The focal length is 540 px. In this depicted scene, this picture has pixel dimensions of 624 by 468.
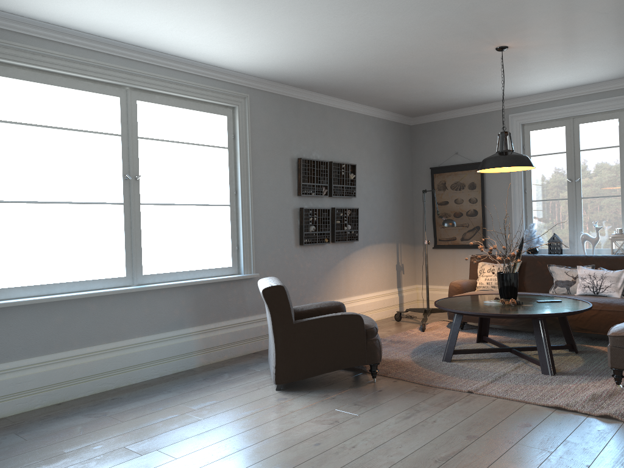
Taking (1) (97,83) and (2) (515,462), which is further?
(1) (97,83)

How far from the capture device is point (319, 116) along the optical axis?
246 inches

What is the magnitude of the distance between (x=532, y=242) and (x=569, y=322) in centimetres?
161

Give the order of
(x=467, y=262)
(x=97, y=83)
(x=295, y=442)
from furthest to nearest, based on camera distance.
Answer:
(x=467, y=262), (x=97, y=83), (x=295, y=442)

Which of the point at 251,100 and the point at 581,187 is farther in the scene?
the point at 581,187

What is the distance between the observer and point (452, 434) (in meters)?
3.08

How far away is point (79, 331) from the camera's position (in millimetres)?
4078

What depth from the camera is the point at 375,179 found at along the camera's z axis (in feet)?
23.2

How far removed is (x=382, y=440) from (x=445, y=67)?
369 cm

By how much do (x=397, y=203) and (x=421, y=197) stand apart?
45 cm

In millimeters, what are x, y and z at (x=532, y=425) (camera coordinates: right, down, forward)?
(1295, 1143, 3176)

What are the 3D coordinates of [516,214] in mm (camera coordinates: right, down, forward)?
(2570, -197, 6793)

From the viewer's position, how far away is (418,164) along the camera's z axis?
7.72 meters

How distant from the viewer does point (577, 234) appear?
20.9 ft

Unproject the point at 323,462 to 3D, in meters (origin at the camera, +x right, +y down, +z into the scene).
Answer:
(0.06, 1.19, 2.76)

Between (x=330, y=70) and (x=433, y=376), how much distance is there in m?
2.99

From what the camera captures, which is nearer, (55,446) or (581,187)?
(55,446)

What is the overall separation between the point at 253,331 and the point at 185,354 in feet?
2.63

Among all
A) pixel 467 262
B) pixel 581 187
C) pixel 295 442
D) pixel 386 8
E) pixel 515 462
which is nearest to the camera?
pixel 515 462

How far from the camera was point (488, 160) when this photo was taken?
468 cm

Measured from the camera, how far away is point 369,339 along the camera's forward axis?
4.11 m

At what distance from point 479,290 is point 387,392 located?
109 inches

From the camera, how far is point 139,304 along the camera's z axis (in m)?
4.46
